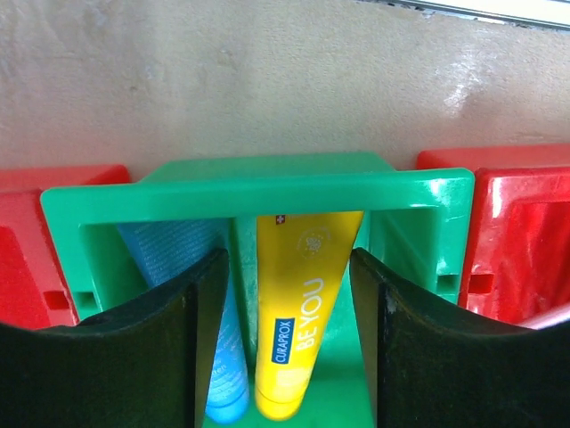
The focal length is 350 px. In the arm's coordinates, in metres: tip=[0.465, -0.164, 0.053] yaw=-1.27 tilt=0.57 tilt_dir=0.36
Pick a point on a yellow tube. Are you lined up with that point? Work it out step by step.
Yellow tube: at (304, 250)
Where the gripper would land: (288, 255)
Gap right in the image: about 0.007 m
Gap up in the image: about 0.015 m
Image right, in the arm's axes = (cos(yaw), sin(yaw)) = (cos(-1.27), sin(-1.27)) = (0.296, -0.955)
Image up, in the arm's axes = (-sin(yaw), cos(yaw)) = (0.955, 0.296)
Move = gap right * image right + gap up * image up = 0.007 * (0.296, -0.955) + 0.015 * (0.955, 0.296) = (0.016, -0.002) m
New position = tip + move = (0.465, -0.164) + (0.016, -0.002) = (0.481, -0.166) m
Distance to move = sqrt(0.016^2 + (-0.002)^2) = 0.016 m
Lined up (within 0.02 m)? 0.016 < 0.02, so yes
